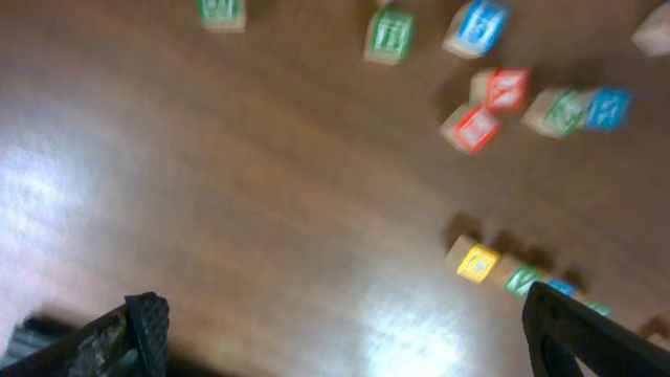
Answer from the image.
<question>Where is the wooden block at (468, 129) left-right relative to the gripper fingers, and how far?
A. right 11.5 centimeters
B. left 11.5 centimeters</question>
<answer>A</answer>
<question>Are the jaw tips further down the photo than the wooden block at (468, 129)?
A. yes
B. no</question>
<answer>A</answer>
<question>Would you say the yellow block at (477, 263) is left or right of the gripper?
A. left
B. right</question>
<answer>B</answer>
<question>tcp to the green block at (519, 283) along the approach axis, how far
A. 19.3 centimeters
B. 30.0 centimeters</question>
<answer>A</answer>
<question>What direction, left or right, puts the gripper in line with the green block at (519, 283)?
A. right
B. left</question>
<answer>A</answer>
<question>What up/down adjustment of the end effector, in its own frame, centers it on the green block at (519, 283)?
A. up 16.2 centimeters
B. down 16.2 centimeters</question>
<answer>B</answer>
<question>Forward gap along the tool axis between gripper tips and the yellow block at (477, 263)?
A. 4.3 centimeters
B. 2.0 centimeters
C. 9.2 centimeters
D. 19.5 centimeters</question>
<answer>D</answer>
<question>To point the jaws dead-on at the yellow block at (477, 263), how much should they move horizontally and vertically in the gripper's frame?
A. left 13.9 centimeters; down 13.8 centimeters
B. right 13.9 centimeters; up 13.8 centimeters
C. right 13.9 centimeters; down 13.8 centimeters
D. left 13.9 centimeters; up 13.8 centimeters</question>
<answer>C</answer>
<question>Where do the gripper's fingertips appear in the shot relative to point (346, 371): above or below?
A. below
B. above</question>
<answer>B</answer>
